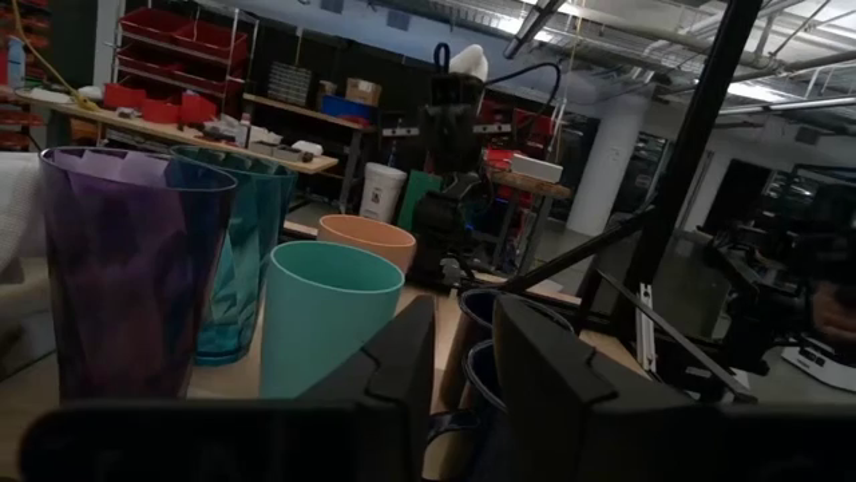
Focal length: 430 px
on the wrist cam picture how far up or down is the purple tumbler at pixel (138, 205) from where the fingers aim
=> 0.3 cm up
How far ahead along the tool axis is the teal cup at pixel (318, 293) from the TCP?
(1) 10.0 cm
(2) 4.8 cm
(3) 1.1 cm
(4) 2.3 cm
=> 1
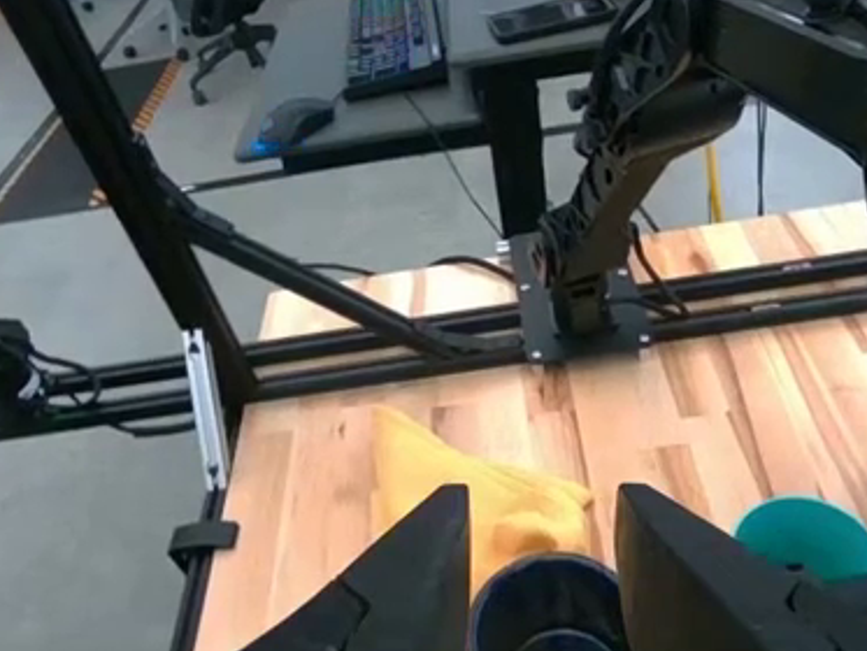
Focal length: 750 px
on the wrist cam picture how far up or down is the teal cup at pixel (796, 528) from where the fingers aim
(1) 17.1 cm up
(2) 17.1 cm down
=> 2
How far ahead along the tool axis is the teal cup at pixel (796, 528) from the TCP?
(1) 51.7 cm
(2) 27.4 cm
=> 2
